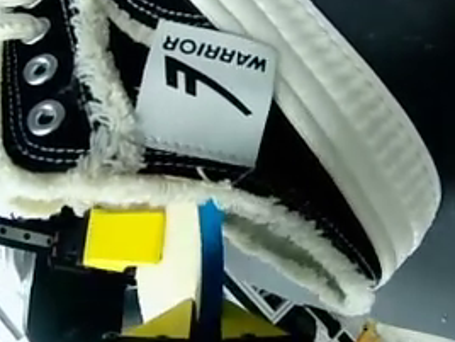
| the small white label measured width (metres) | 0.04 |
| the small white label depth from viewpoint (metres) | 0.10 |
